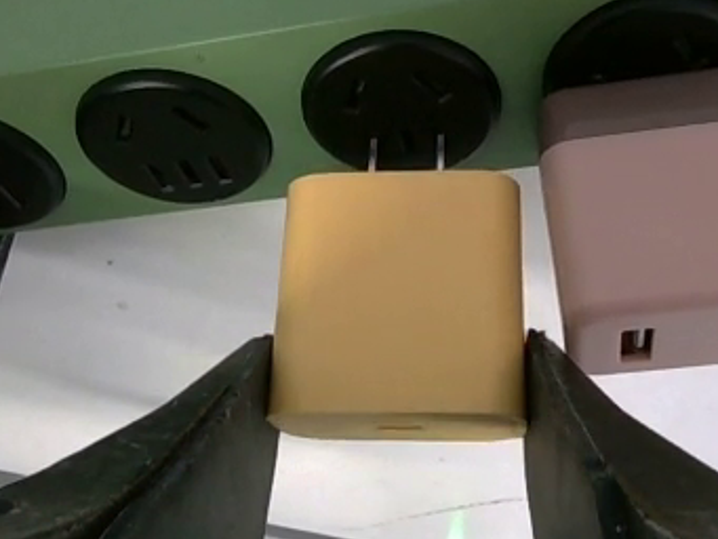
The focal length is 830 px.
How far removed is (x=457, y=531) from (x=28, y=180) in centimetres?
27.1

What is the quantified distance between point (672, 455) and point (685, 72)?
0.259 ft

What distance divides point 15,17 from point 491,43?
0.293 ft

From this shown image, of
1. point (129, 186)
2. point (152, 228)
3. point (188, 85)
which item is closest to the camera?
point (188, 85)

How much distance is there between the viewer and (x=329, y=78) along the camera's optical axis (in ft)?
0.476

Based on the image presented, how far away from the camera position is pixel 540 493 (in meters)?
0.116

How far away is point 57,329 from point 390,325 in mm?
170

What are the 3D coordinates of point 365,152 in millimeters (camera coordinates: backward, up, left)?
(-161, 23, -1)

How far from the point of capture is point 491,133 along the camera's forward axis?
156 mm

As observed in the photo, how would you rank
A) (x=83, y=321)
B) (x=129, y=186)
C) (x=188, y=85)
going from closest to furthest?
(x=188, y=85)
(x=129, y=186)
(x=83, y=321)

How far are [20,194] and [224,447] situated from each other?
0.308 ft

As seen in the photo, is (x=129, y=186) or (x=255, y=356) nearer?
(x=255, y=356)

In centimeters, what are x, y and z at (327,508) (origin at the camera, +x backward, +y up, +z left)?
(-36.6, -10.4, 1.3)

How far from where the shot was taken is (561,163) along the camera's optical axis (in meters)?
0.135

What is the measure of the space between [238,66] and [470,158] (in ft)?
0.160

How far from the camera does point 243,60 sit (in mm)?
146

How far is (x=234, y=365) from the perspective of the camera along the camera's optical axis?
0.127m

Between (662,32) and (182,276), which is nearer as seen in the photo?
(662,32)

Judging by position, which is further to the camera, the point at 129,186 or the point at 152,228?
the point at 152,228

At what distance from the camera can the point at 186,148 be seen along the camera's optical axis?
0.533 feet

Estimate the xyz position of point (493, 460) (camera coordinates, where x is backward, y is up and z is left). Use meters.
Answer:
(-0.323, -0.075, -0.053)

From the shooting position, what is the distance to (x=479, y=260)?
0.136 metres

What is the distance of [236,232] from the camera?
0.229 metres
